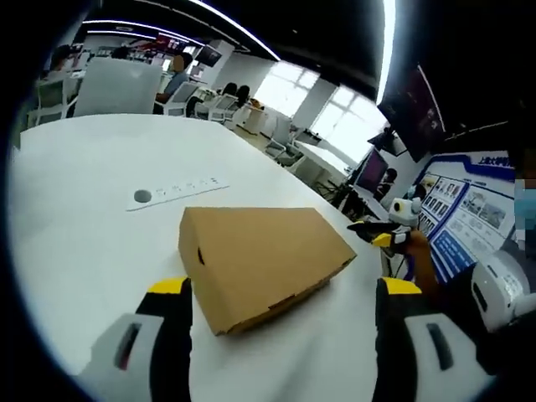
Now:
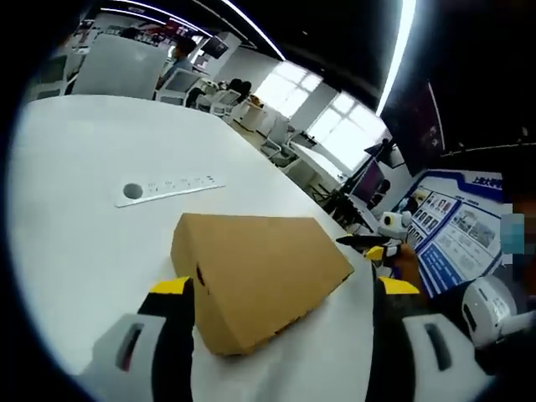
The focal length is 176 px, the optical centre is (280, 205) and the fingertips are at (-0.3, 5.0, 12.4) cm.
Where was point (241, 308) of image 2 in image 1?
[239, 284]
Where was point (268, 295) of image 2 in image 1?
[266, 273]
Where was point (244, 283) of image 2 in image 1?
[243, 263]
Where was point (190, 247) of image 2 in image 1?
[194, 236]
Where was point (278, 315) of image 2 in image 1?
[275, 290]
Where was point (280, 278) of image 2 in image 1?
[279, 259]
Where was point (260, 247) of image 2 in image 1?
[258, 233]
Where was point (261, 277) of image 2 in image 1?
[259, 259]
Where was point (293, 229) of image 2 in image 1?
[292, 217]
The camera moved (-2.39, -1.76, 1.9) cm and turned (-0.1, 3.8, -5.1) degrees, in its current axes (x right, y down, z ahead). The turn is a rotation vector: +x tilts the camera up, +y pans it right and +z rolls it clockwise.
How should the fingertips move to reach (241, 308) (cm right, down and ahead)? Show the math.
Match in image 1: (239, 284)
Lens distortion: too large to triangulate
Depth by eye ≈ 13.7 cm
Right of the camera ≈ -3.5 cm
Down from the camera ≈ 9.3 cm
From the fingertips = (right, down, depth) − fingertips = (-3.5, 9.3, 13.7) − (-0.3, 5.0, 12.4) = (-3.2, 4.3, 1.3) cm
Would the fingertips close on that exact spot? no
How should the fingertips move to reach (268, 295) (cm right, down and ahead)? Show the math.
Match in image 1: (266, 273)
Lens distortion: too large to triangulate
Depth by eye ≈ 16.7 cm
Right of the camera ≈ -1.2 cm
Down from the camera ≈ 9.4 cm
From the fingertips = (right, down, depth) − fingertips = (-1.2, 9.4, 16.7) − (-0.3, 5.0, 12.4) = (-0.9, 4.4, 4.3) cm
Would the fingertips close on that exact spot? no
